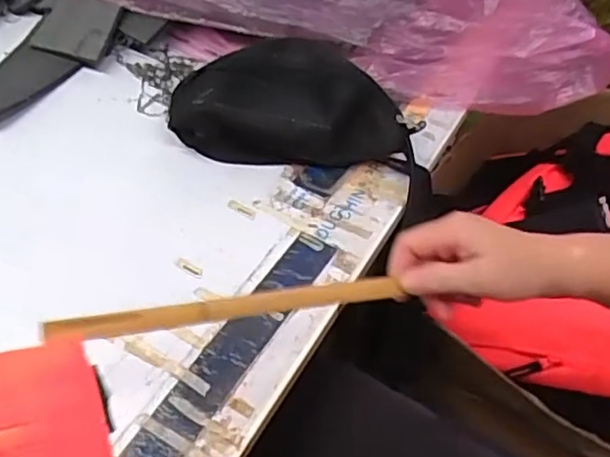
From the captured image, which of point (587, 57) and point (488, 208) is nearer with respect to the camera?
point (587, 57)

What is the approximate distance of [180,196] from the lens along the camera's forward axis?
24.44 inches

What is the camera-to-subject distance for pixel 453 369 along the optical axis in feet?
2.251

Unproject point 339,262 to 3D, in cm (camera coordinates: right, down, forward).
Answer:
(3.1, 3.1, 58.0)

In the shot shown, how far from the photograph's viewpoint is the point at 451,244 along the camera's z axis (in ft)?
1.537

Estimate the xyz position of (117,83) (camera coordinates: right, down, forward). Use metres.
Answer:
(-0.226, -0.175, 0.749)

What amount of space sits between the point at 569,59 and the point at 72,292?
589 mm

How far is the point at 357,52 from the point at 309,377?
1.253 feet

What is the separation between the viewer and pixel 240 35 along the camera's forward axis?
2.460 feet

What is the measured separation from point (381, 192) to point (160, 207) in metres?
0.218

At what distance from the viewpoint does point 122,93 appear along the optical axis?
73.8 cm

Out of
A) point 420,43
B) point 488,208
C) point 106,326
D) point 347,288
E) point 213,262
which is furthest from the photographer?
point 488,208

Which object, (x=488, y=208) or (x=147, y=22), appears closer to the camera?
(x=147, y=22)

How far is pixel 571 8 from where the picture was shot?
70.6 cm

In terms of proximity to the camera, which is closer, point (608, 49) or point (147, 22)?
point (608, 49)

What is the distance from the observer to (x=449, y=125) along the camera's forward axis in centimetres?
71.9

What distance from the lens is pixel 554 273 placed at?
445 mm

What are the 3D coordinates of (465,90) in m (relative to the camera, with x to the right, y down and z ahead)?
(0.184, -0.159, 0.724)

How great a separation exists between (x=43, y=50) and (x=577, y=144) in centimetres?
75.4

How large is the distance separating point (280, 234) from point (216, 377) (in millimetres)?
155

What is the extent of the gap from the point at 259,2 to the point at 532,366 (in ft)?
1.698

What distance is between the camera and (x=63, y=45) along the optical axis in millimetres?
759

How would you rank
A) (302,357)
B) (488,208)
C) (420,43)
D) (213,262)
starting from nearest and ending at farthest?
(302,357) < (213,262) < (420,43) < (488,208)
